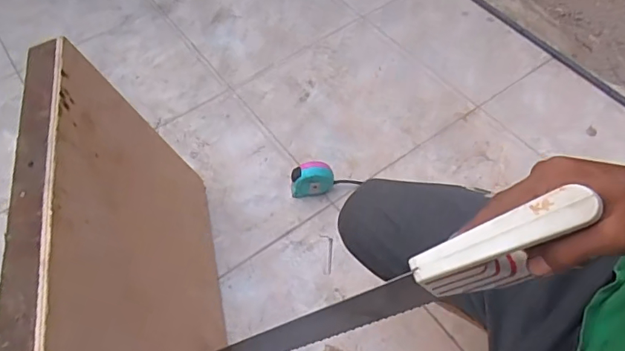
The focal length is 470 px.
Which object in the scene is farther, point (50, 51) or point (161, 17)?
point (161, 17)

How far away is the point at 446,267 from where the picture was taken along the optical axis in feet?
1.062

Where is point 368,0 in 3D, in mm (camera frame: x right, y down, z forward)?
(151, -472, 1282)

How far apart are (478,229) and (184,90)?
942 mm

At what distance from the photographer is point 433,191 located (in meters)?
0.607

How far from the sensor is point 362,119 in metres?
1.053

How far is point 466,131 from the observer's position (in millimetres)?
1015

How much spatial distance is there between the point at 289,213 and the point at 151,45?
60.9 centimetres

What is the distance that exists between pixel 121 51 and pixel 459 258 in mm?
1127

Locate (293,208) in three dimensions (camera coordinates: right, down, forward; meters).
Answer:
(-0.037, 0.066, 0.932)

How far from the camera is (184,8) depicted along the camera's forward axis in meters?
1.388

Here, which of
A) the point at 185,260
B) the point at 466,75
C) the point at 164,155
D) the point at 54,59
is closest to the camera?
the point at 54,59

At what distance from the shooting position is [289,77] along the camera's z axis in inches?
44.44

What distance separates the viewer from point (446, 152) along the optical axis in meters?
0.983

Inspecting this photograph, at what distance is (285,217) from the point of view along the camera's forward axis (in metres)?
0.921

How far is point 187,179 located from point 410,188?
1.535 feet

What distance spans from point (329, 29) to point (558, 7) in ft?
1.940

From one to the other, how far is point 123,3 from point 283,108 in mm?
600

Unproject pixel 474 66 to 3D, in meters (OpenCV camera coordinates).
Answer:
(0.384, -0.257, 1.124)

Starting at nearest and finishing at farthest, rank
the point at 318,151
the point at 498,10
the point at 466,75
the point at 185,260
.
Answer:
the point at 185,260
the point at 318,151
the point at 466,75
the point at 498,10

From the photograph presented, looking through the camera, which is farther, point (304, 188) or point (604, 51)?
point (604, 51)

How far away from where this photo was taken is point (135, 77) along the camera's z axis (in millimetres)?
1155
